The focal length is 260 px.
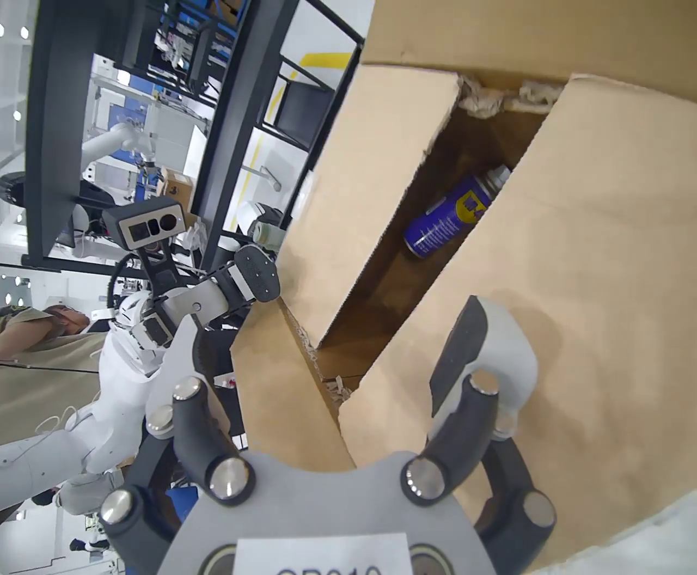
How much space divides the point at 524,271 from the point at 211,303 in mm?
265

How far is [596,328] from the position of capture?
86 mm

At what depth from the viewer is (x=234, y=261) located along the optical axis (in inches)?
10.24

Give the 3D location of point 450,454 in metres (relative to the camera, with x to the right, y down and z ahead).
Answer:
(0.026, 0.041, 0.061)

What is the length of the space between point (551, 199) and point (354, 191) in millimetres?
131

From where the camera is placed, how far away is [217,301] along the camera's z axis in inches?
10.68

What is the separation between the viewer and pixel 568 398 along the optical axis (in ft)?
0.29

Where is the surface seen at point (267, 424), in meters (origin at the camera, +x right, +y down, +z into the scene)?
(-0.066, 0.130, 0.236)

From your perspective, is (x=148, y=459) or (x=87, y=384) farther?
(x=87, y=384)

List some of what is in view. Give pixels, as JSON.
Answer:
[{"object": "blue spray can", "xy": [450, 217]}]

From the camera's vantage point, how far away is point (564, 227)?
9.7cm

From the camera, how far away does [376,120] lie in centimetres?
18.8

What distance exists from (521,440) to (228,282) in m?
0.26

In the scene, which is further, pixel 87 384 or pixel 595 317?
pixel 87 384

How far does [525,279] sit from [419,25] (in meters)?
0.17

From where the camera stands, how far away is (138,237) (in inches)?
9.59

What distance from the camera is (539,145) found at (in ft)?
0.34

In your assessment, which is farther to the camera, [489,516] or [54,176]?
[54,176]
